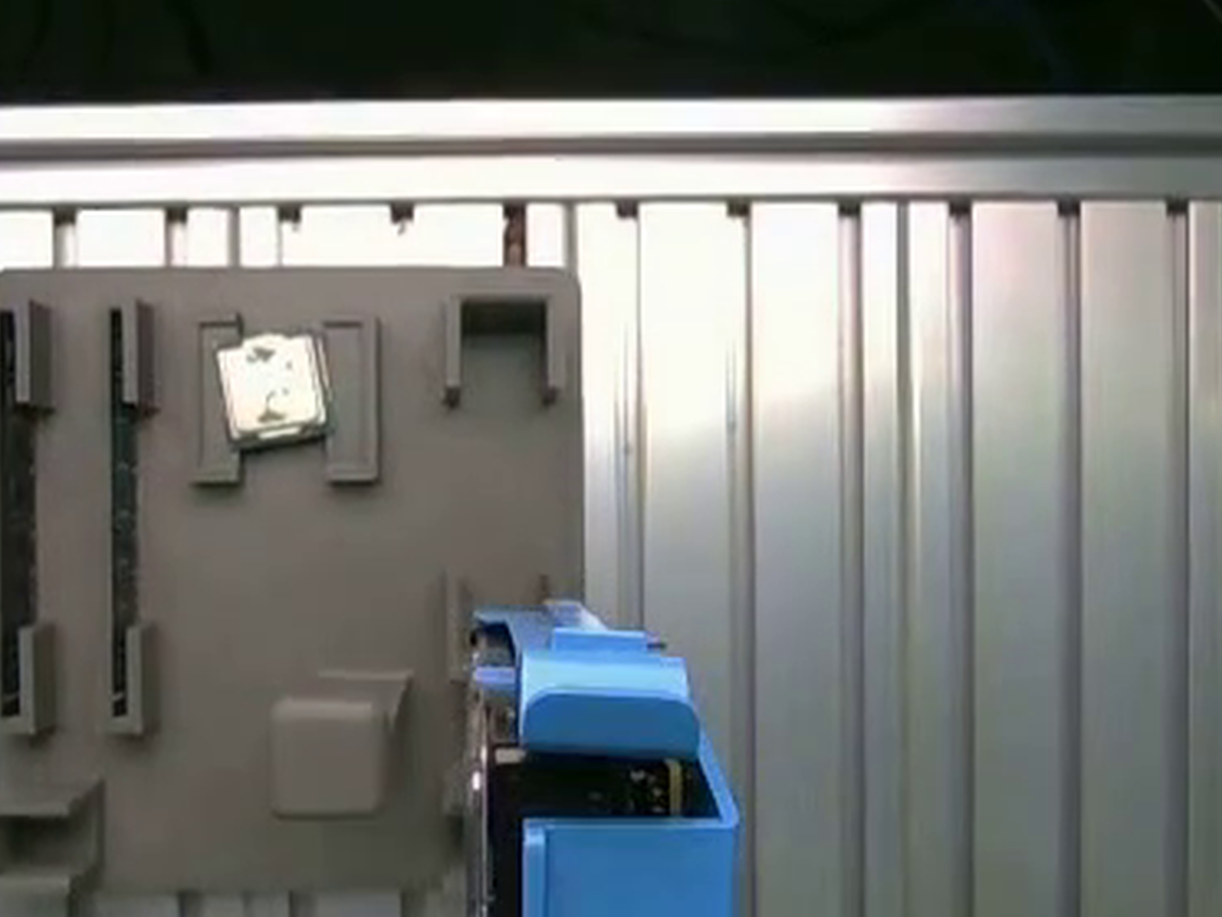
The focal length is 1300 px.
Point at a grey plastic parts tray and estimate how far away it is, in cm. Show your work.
Pixel: (228, 619)
Edge pixels: (282, 271), (282, 889)
Span in pixels = 889 − 271 = 618 px
Physical span ≈ 21.5 cm
Depth = focal length × physical span ÷ span in pixels = 1300 × 21.5 ÷ 618 = 45.2 cm
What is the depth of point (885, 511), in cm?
46.2
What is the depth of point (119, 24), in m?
1.241
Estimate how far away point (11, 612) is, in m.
0.431
